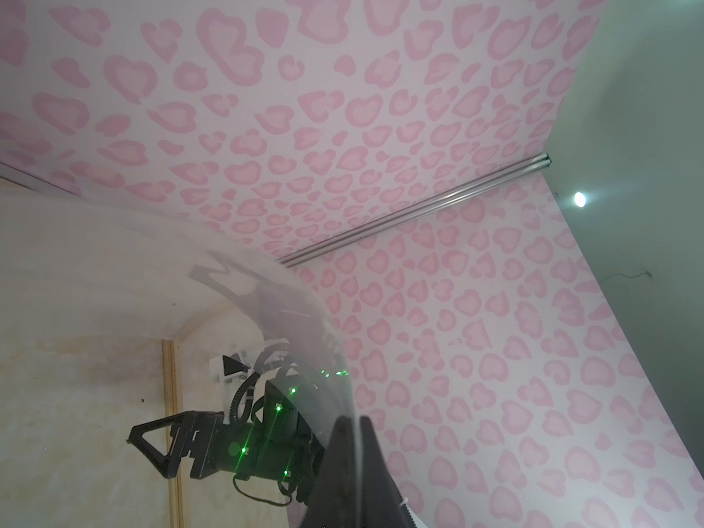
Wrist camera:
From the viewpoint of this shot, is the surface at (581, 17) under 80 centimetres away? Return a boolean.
True
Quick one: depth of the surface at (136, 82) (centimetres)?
39.7 centimetres
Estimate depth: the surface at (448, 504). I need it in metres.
0.740 metres
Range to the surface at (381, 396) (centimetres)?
84.4 centimetres
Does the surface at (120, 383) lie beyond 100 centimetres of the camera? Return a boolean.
False
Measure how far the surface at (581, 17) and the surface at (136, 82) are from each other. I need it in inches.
28.1 inches
